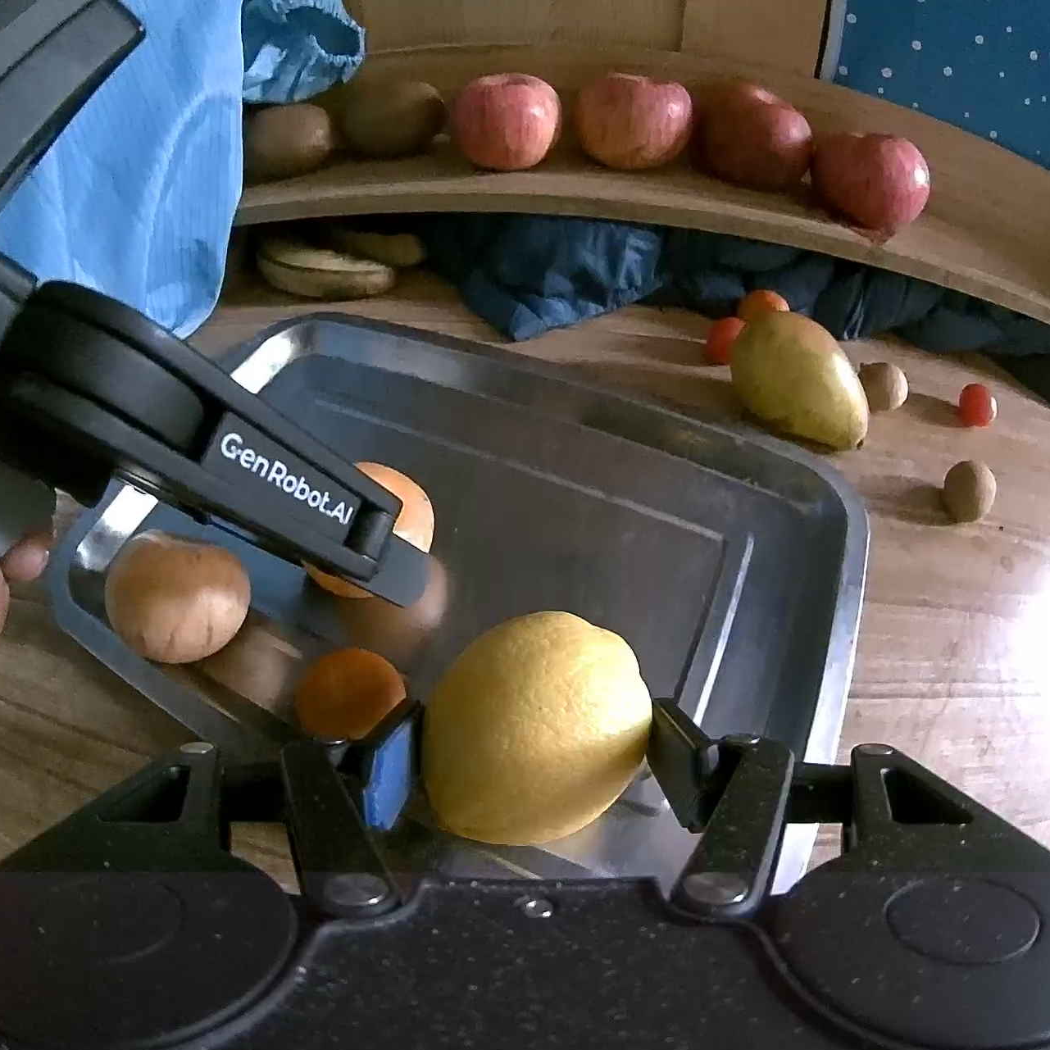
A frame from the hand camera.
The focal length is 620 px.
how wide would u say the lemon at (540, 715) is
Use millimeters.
48 mm.
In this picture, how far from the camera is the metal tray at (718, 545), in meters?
0.231 m.
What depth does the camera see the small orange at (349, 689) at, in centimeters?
17.2 cm.
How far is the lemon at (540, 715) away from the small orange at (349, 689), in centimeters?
7.6 cm.
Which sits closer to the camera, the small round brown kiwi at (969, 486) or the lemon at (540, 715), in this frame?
The lemon.
